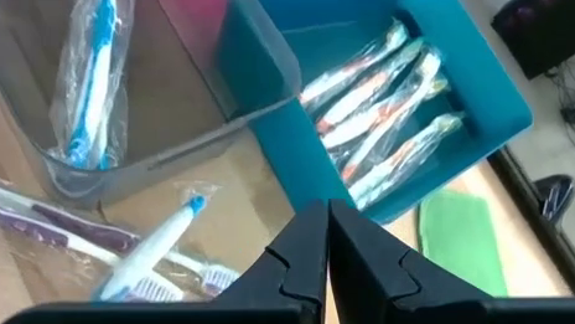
camera-nearest of pixel (182, 198) and pixel (357, 234): pixel (357, 234)
depth diff pixel (392, 118) - pixel (97, 186) (m): 0.160
camera-to-pixel (309, 165) distance (m): 0.254
closer to viewer pixel (179, 41) vs pixel (174, 193): pixel (174, 193)
pixel (182, 198) distance from pixel (174, 193) (m): 0.006
